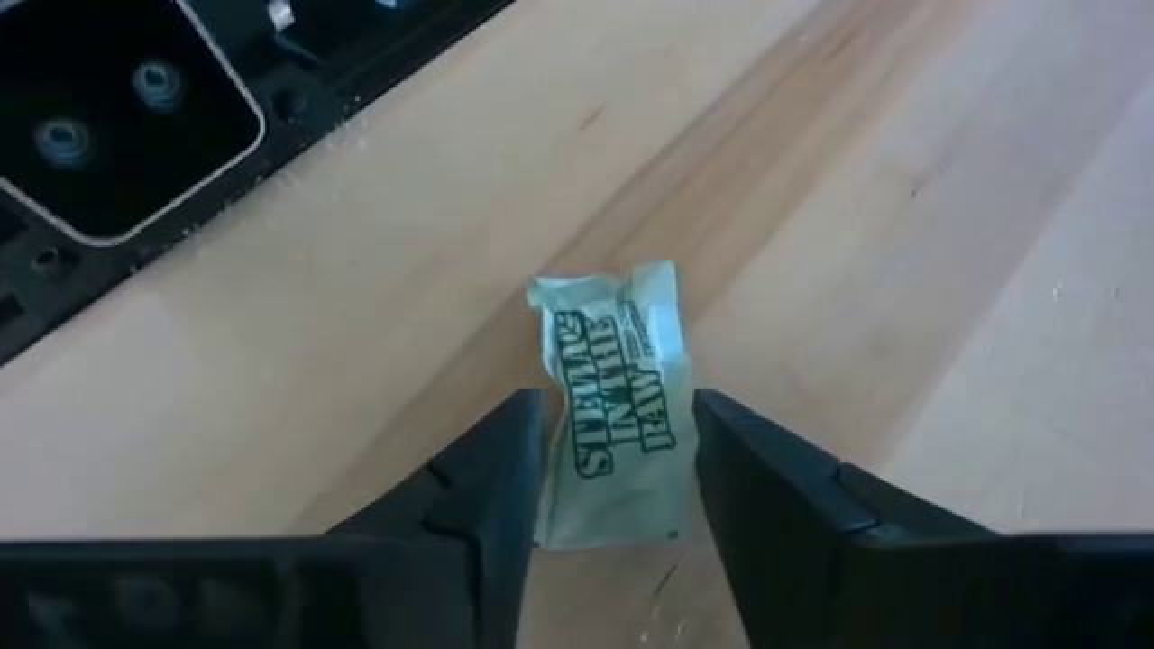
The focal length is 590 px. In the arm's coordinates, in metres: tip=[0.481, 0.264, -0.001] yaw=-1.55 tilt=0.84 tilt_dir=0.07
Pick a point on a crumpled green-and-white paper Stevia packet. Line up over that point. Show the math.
Crumpled green-and-white paper Stevia packet: pixel (613, 426)
Where the gripper would land: (631, 421)
Gap right in the picture ≈ -0.004 m
Gap up in the picture ≈ -0.002 m
Picture right, in the arm's axes = (cos(yaw), sin(yaw)) = (cos(-1.55), sin(-1.55)) = (0.021, -1.000)
Picture up, in the arm's axes = (-sin(yaw), cos(yaw)) = (1.000, 0.021)
Move = gap right × picture right + gap up × picture up = -0.004 × (0.021, -1.000) + (-0.002) × (1.000, 0.021) = (-0.002, 0.004) m
Goal = tip + move = (0.481, 0.264) + (-0.002, 0.004) = (0.479, 0.268) m
Length of the move = √((-0.002)² + 0.004²) = 0.004 m
Lined up before the move (within 0.02 m)? 0.004 < 0.02, so yes
